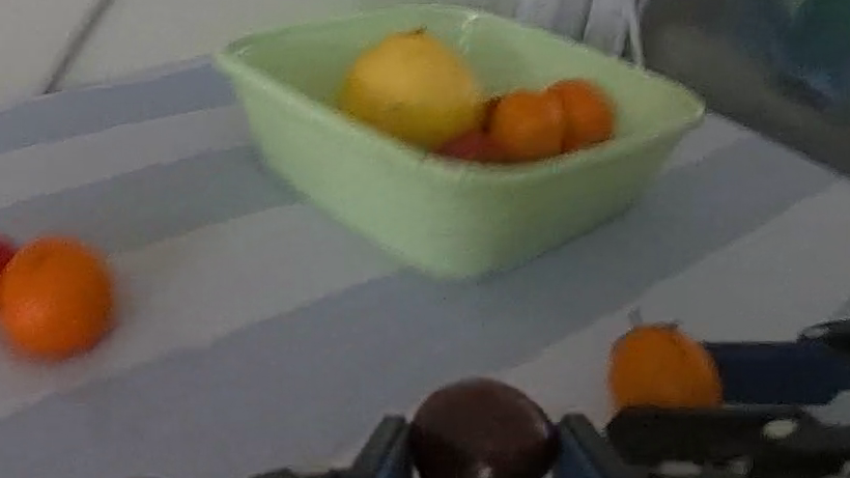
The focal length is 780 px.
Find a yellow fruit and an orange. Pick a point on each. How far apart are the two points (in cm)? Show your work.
Yellow fruit: pixel (411, 87), depth ≈ 30.8 cm
Orange: pixel (53, 293), depth ≈ 19.6 cm
Gap in the image plane ≈ 12.2 cm
Depth gap = 30.8 − 19.6 = 11.2 cm
Distance = √(gap in the image plane² + depth gap²) = √(12.2² + 11.2²) = 16.6 cm
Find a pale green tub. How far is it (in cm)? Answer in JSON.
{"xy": [451, 219], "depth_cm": 25.6}
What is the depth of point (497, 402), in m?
0.14
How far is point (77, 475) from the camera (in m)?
0.17
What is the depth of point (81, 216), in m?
0.27
